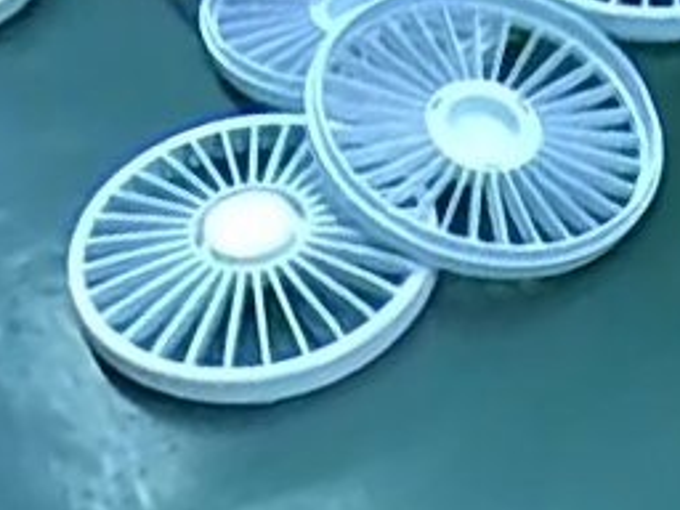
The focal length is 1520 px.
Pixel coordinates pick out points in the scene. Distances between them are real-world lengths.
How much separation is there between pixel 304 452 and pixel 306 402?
0.047ft

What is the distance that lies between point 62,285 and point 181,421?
56 mm

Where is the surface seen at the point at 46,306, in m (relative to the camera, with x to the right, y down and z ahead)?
(-0.072, 0.013, 0.379)

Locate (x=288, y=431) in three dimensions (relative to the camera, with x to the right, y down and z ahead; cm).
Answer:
(-1.2, 4.0, 34.3)

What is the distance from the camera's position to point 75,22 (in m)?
0.478

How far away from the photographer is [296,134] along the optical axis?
0.399 metres

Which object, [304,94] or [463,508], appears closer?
[463,508]

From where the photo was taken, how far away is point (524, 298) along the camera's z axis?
14.43 inches

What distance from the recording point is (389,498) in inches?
12.79

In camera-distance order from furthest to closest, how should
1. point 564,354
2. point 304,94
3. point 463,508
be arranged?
point 304,94 > point 564,354 > point 463,508

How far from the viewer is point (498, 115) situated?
0.388 m

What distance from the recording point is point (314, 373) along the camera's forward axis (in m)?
0.349

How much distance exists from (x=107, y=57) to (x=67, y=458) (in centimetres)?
16.5

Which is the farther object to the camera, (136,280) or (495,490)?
(136,280)

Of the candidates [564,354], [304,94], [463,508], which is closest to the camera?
[463,508]

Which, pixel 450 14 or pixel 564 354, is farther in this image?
pixel 450 14

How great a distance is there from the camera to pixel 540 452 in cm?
33.2

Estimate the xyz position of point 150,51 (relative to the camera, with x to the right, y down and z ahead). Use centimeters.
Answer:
(-5.7, -6.1, 46.4)

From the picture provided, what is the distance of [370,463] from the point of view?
1.093 ft

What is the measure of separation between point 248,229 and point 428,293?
0.049 meters

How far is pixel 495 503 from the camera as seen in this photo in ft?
1.058

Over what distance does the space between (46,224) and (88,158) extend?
2.3 centimetres
